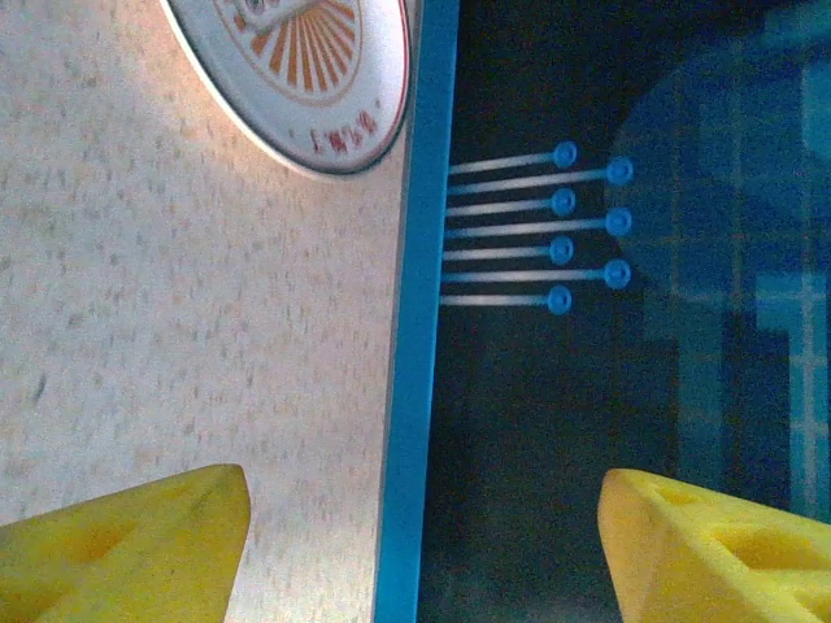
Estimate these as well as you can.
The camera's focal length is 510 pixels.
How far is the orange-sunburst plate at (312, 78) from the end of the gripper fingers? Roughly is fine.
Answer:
9 in
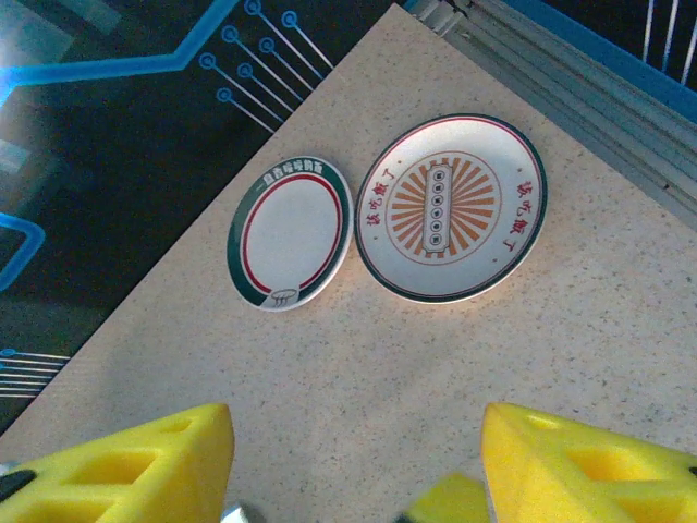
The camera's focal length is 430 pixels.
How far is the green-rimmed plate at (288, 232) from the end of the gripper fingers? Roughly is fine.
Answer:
16 in
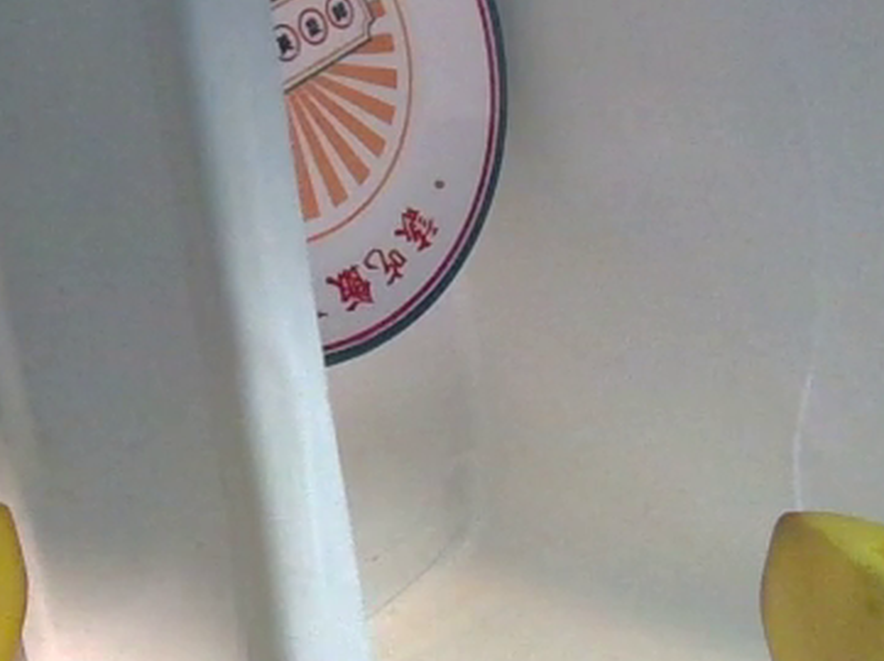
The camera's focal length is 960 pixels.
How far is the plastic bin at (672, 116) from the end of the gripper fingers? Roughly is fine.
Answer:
9 in
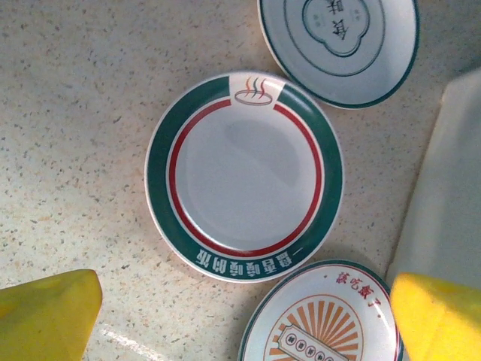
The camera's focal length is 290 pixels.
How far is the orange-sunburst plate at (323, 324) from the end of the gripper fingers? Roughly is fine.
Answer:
9 in
